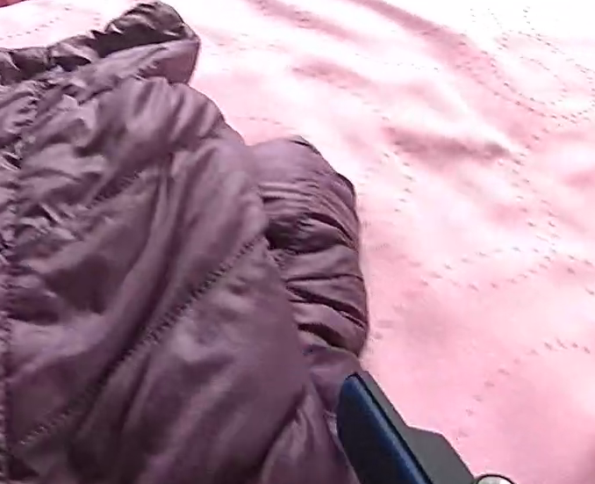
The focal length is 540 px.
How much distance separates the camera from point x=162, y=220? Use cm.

~14.9 cm

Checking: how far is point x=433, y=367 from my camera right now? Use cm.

~19.2 cm

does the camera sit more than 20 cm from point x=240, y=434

no

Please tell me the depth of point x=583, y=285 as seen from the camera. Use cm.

~21.9 cm

